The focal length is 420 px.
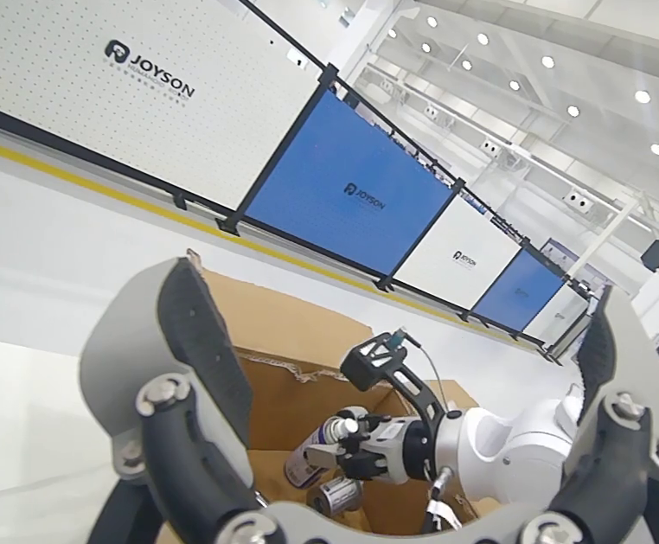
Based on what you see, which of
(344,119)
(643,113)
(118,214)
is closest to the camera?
(118,214)

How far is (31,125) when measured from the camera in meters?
2.02

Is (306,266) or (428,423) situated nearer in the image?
(428,423)

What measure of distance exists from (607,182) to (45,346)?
10.23 m

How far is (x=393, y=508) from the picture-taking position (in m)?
0.57

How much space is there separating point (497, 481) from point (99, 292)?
5.256ft

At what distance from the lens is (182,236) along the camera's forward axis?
7.544 ft

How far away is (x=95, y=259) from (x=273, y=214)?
1.25 m

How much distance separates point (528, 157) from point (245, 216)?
8708 mm

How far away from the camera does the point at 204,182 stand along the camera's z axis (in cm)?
249.8

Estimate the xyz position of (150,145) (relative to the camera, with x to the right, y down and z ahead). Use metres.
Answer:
(-0.915, -0.650, 2.270)

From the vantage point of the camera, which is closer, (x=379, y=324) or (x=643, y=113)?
(x=379, y=324)

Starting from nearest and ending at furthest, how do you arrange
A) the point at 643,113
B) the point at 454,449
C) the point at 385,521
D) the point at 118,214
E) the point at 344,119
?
the point at 454,449, the point at 385,521, the point at 118,214, the point at 344,119, the point at 643,113

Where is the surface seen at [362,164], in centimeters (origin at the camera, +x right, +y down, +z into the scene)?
(23.2, -74.1, 285.0)

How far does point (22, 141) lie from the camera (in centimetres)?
207.2

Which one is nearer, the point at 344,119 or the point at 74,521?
the point at 74,521

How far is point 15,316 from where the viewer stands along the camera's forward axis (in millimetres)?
1311

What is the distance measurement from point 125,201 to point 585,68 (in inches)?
383.45

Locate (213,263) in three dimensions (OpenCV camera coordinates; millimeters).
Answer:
(-593, -45, 2258)

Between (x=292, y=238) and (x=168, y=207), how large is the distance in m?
0.84

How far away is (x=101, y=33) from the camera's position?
6.275 ft

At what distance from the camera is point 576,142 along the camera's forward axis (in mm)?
8940

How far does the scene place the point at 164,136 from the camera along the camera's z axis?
2.27 metres
